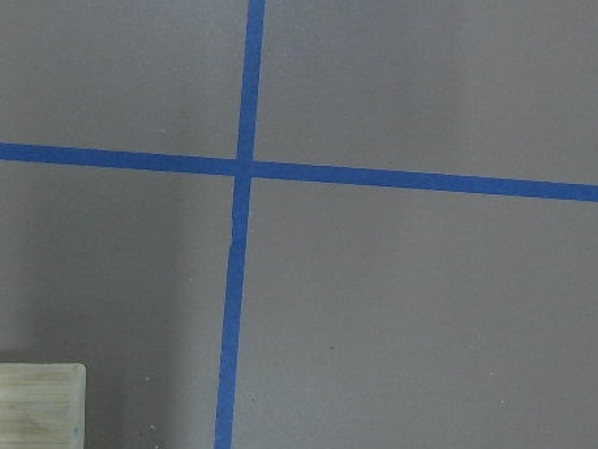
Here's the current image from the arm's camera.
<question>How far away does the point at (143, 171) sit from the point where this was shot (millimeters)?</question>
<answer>Roughly 364 millimetres.</answer>
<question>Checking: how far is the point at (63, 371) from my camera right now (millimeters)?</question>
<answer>Looks like 342 millimetres.</answer>
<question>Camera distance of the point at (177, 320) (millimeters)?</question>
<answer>363 millimetres, roughly.</answer>
